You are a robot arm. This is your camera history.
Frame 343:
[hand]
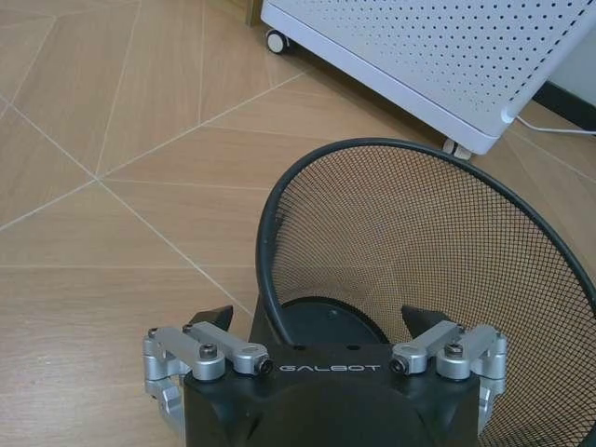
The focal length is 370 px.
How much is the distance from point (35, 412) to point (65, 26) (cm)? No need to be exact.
70

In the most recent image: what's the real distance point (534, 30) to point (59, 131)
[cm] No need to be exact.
72

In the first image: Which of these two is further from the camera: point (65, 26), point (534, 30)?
point (65, 26)

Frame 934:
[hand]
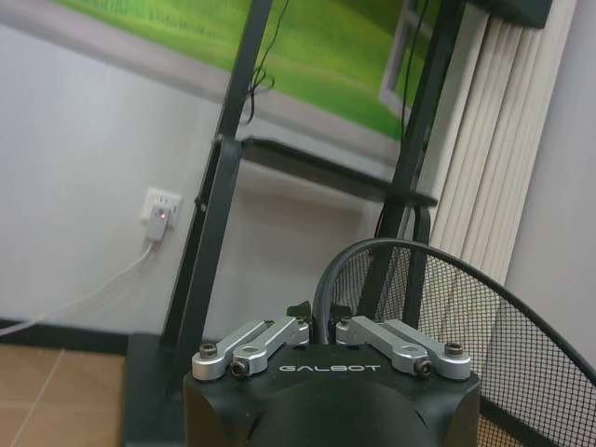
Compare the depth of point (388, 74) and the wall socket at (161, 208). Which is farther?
point (388, 74)

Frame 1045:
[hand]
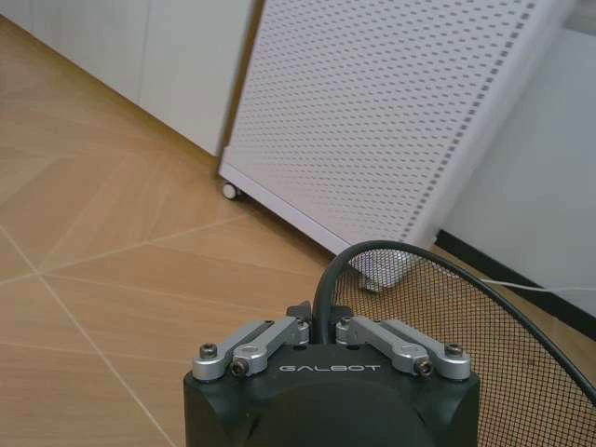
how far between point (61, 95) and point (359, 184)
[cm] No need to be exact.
112

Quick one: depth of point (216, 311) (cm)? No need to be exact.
66

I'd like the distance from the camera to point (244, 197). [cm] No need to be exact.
106

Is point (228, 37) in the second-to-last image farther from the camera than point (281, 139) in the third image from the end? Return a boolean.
true

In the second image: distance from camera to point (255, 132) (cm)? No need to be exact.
98

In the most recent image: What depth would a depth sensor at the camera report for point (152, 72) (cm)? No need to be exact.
114

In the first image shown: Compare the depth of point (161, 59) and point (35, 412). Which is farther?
point (161, 59)

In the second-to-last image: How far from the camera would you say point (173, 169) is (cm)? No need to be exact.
92

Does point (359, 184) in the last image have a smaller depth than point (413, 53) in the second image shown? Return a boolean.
true

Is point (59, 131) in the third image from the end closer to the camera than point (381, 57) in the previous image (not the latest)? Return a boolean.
true

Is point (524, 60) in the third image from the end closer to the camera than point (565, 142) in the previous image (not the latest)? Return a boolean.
true

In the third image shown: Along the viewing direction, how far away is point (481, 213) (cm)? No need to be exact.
113

